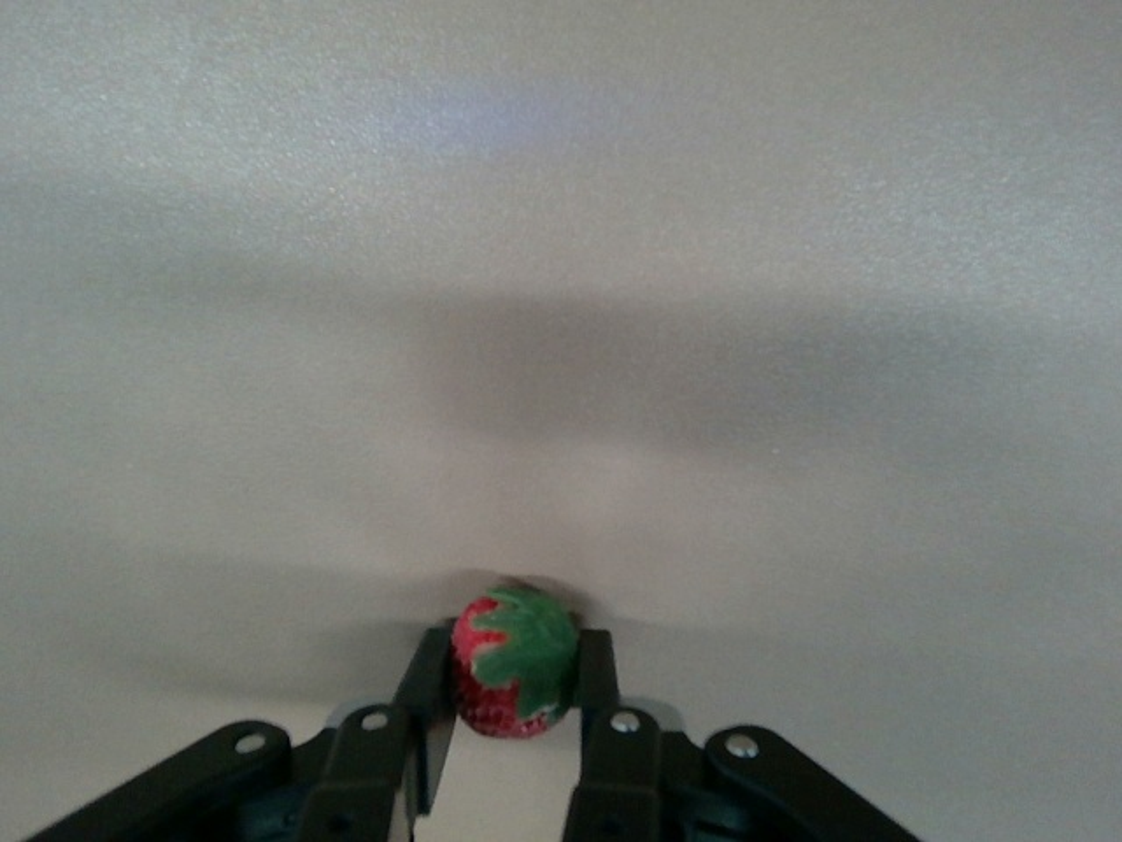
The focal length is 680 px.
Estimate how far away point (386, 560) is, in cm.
15.3
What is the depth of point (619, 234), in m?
0.134
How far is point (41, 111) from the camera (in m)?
0.127
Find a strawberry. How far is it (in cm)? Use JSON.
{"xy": [512, 663], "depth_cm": 13.6}
